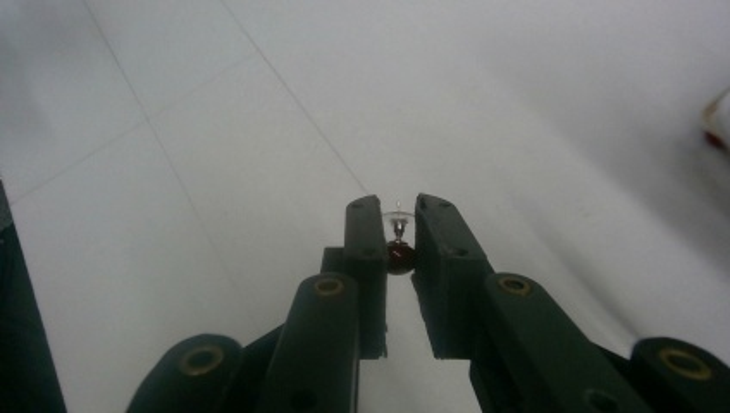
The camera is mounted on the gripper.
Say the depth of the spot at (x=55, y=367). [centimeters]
20.8 centimeters.
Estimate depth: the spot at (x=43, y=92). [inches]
11.0 inches.
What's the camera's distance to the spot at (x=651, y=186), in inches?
7.9 inches.
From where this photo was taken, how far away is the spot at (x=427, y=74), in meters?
0.243 meters.
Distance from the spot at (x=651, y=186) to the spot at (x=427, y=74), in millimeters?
143 millimeters.
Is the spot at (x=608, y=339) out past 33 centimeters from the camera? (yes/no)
No.
